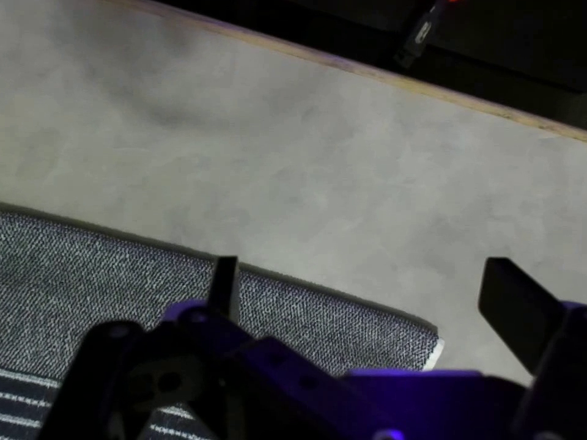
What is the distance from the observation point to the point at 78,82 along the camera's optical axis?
0.371 m

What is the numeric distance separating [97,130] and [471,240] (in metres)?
0.346

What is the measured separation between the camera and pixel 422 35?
1.236 feet

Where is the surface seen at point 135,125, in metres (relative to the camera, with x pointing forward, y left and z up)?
(0.379, 0.135, 0.081)

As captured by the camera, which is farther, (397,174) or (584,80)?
(584,80)

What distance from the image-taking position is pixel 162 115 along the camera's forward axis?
1.249 ft

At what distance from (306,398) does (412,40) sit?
0.362m

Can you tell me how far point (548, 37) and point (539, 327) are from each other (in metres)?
0.406

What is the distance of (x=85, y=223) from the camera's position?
385 millimetres

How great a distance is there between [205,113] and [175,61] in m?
0.050

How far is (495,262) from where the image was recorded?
15.6cm

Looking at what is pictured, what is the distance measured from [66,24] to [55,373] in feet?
0.976

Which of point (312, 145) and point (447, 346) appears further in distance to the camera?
point (447, 346)

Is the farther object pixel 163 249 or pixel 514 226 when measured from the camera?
pixel 514 226

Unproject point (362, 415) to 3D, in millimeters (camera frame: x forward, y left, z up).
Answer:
(74, -11, -32)

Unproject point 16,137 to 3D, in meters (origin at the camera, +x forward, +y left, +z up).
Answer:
(0.371, 0.233, 0.069)

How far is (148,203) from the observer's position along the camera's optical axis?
15.26 inches

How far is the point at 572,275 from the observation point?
433 mm

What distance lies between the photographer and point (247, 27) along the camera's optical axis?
0.401 meters

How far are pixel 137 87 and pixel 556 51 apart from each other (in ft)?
1.284

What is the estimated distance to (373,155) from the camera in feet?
1.317
